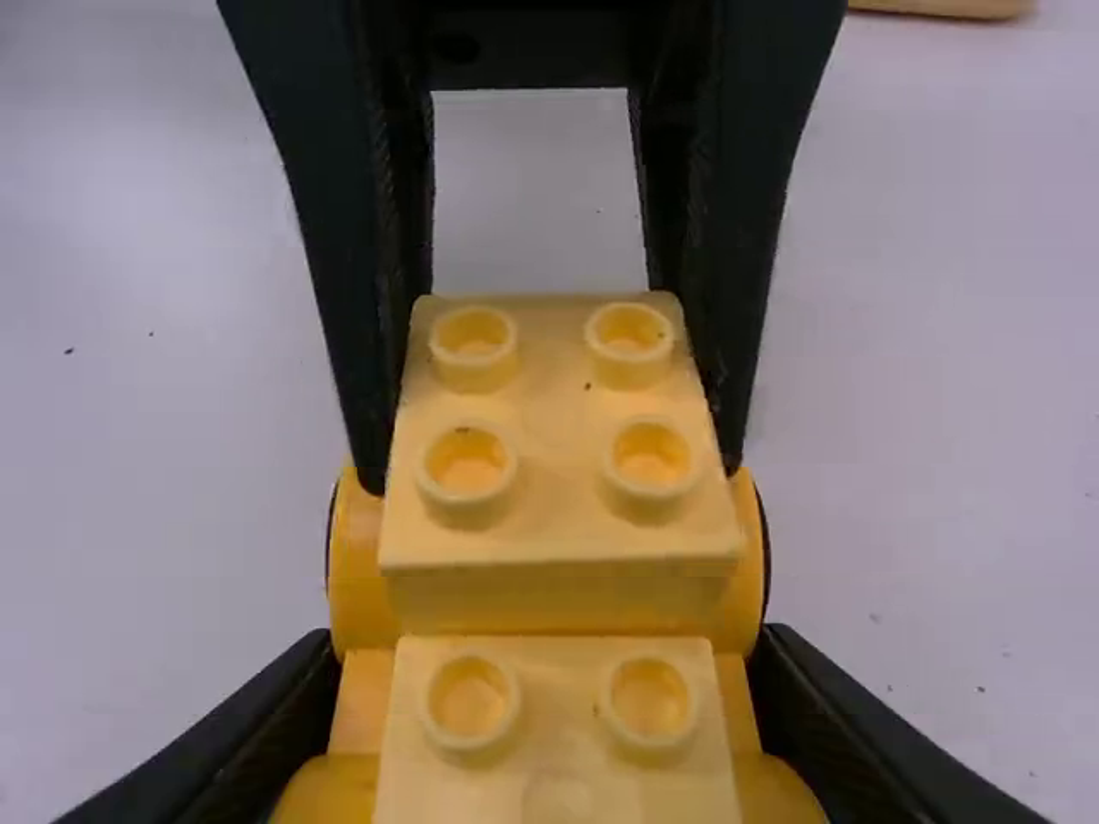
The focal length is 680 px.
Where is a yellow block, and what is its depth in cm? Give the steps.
Position in the image: (368, 668)
Endpoints: (353, 753), (371, 650)
Apparent size = sqrt((371 - 353)**2 + (753 - 650)**2) = 105 px
Actual size ~ 1.3 cm
Distance from the camera = focal length * actual size / apparent size = 680 * 1.3 / 105 = 8.4 cm
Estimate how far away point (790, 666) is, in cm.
8.0
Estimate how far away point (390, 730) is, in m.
0.06
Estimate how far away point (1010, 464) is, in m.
0.14
